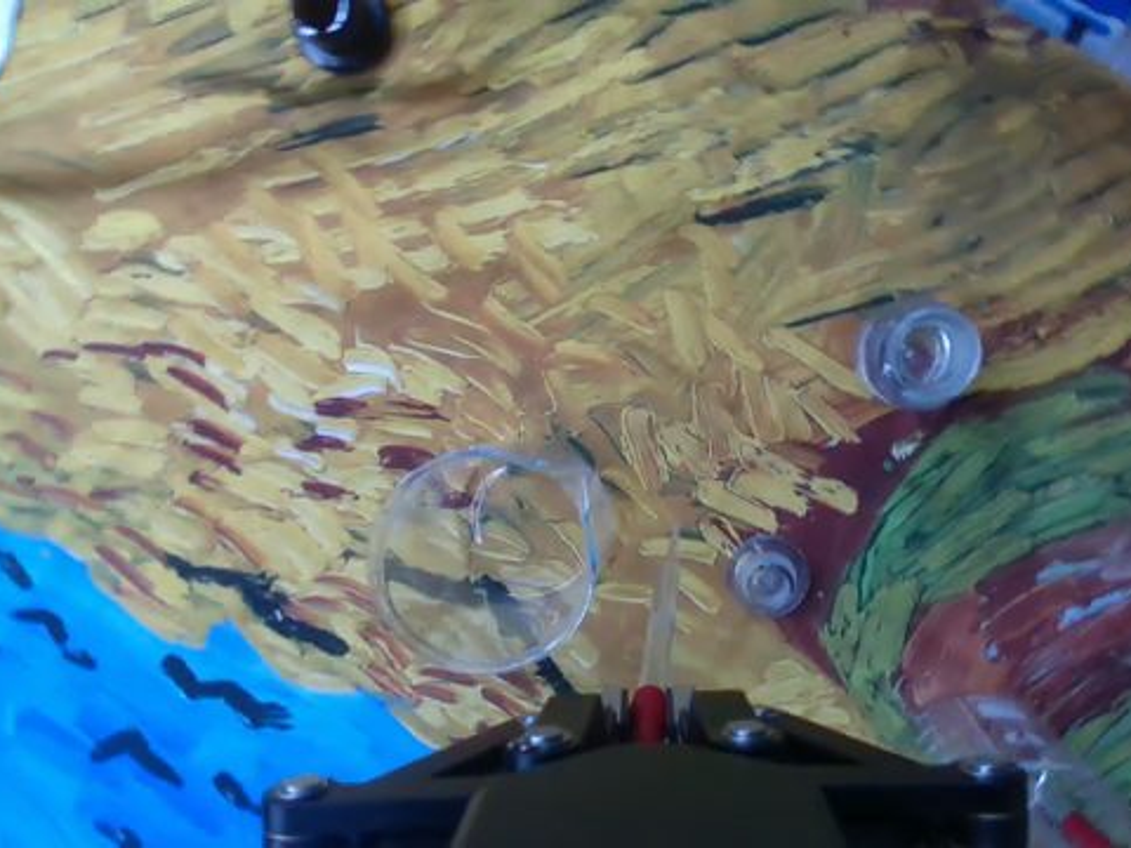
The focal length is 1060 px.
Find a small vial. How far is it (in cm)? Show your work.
Position in the image: (774, 578)
Opposite edges: (740, 545), (798, 604)
Apparent size = √((798 − 740)² + (604 − 545)²) = 83 px
Actual size ≈ 3.8 cm
Depth = focal length × actual size ÷ apparent size = 1060 × 3.8 ÷ 83 = 48.5 cm
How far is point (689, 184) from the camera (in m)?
0.489
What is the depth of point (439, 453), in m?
0.500
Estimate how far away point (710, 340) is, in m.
0.492
